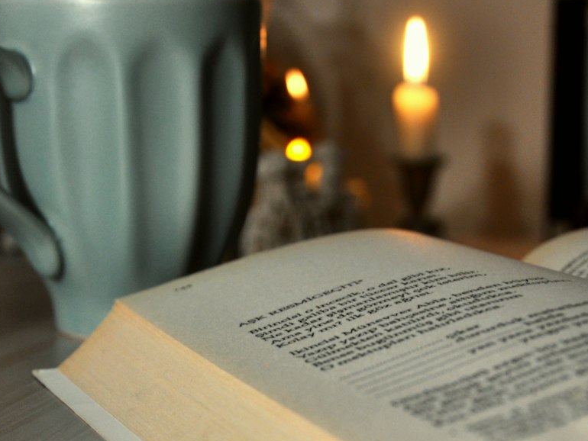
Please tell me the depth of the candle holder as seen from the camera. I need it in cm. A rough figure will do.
77 cm.

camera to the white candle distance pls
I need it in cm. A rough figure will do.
80 cm.

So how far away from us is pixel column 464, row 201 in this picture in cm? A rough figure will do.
101 cm.

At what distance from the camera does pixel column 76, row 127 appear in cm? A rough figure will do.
50 cm.

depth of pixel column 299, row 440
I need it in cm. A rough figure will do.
40 cm.

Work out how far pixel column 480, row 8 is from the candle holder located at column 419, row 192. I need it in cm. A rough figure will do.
24 cm.

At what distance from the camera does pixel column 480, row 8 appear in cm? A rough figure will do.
97 cm.

